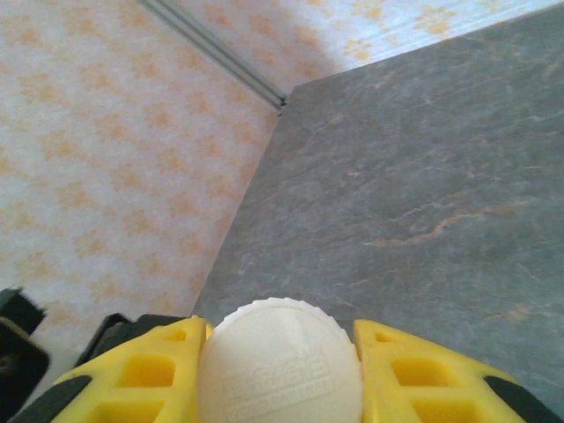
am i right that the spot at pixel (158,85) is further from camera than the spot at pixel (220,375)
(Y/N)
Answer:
Y
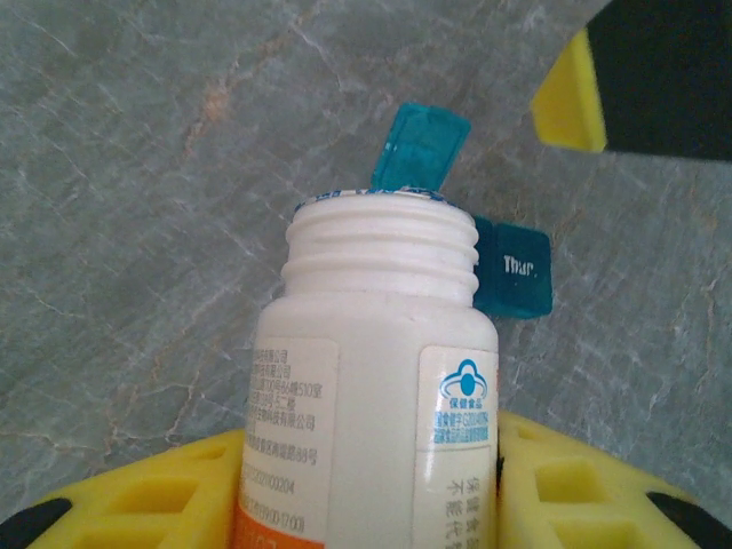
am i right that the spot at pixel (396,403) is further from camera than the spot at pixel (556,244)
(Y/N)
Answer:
N
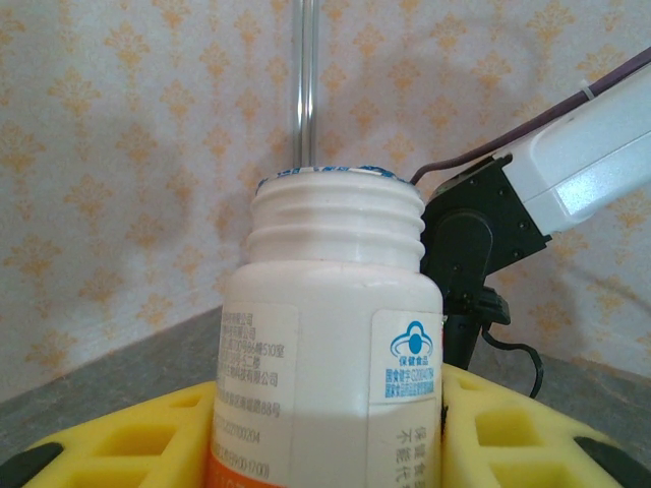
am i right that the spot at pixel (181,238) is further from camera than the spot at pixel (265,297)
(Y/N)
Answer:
Y
